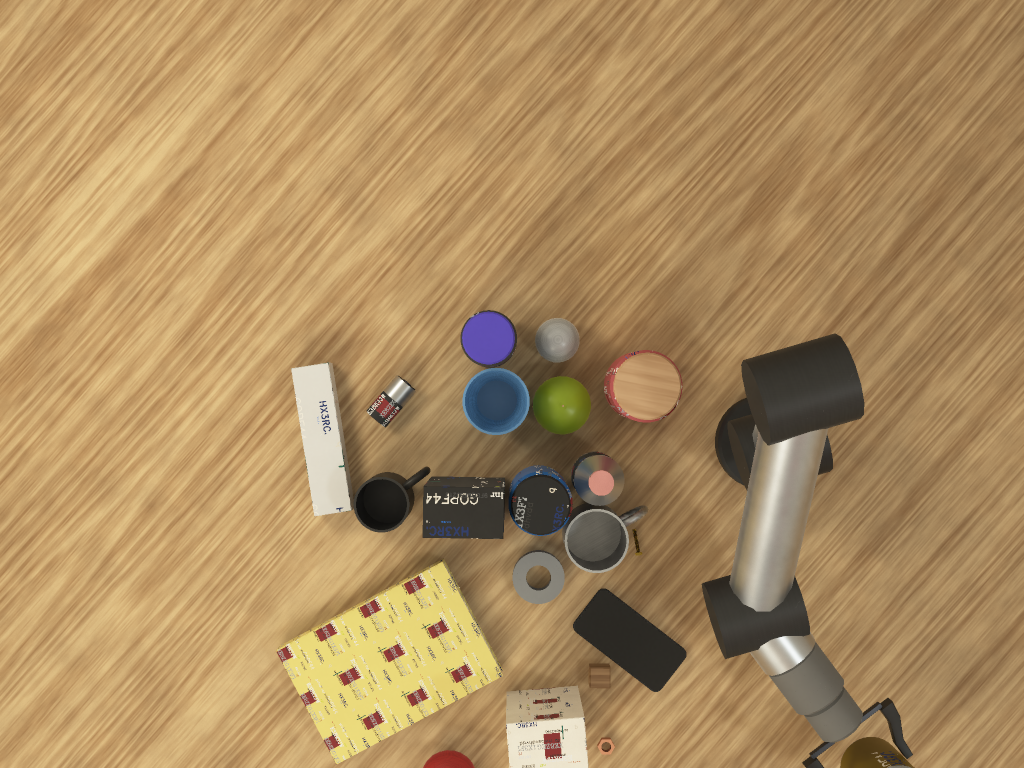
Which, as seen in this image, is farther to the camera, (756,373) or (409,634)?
(409,634)

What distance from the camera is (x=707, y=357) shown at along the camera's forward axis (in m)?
1.79

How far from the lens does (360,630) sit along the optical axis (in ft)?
5.76

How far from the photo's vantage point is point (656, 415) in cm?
165.1

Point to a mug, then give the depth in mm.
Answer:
(598, 536), 1786 mm

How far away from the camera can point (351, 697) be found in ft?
5.76

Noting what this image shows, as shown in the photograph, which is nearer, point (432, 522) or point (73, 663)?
point (432, 522)

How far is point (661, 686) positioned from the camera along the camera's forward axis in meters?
1.78

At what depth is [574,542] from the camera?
178.6 cm

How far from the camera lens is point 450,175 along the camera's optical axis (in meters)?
1.79

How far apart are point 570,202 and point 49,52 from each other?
69.9 cm

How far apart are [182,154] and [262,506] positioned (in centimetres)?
46.5

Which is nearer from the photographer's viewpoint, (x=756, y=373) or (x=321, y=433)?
(x=756, y=373)

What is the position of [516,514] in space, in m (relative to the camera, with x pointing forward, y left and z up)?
(1.640, -0.005, -0.154)

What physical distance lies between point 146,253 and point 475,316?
1.498 feet

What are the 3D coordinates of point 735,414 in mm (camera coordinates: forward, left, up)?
(1754, -283, -39)

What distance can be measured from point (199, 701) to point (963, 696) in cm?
98.6

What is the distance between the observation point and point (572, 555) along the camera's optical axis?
5.719 ft
